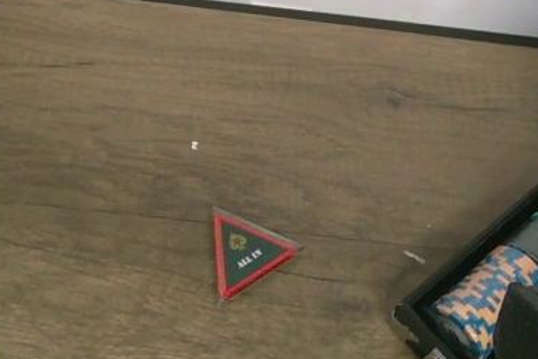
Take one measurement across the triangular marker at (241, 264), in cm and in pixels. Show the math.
Actual size ≈ 5.5 cm
Endpoints: (227, 299), (258, 226)
Apparent size = √((258 − 227)² + (299 − 226)²) = 79 px
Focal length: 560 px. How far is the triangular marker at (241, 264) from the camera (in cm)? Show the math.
Depth = focal length × actual size / apparent size = 560 × 5.5 / 79 = 39.0 cm
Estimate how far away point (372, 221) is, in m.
0.405
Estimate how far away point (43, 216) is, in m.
0.391
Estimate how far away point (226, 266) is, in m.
0.372
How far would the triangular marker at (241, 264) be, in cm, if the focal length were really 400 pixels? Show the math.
Depth = focal length × actual size / apparent size = 400 × 5.5 / 79 = 27.8 cm
